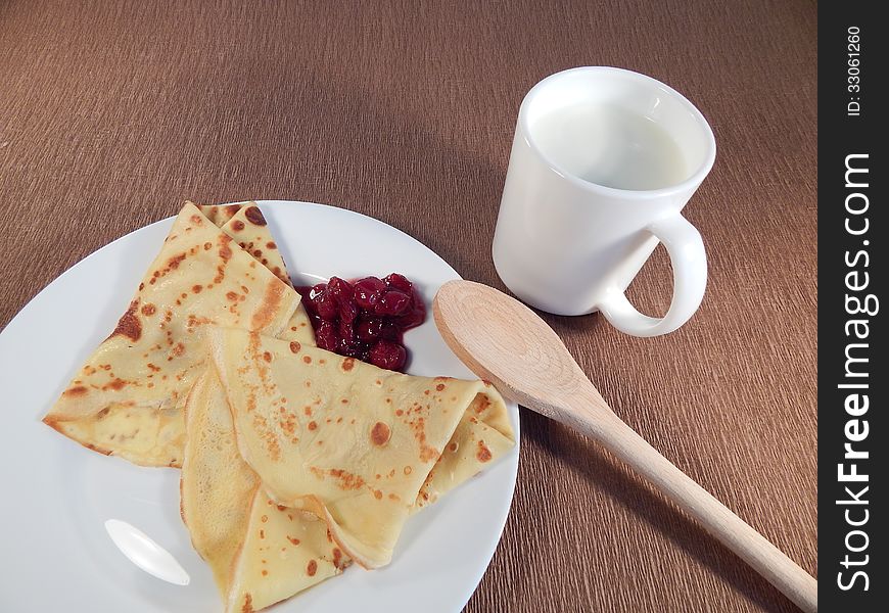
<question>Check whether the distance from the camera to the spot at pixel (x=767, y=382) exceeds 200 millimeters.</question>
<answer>yes</answer>
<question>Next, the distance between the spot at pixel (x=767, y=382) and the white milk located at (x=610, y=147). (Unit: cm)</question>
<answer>13.6 centimeters</answer>
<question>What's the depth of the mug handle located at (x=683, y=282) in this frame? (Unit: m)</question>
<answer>0.326 meters</answer>
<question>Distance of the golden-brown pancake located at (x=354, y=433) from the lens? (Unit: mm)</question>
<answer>335 millimeters</answer>
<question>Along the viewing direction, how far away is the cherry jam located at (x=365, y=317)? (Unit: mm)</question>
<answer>366 millimeters</answer>
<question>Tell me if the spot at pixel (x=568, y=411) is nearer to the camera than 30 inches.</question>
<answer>yes</answer>
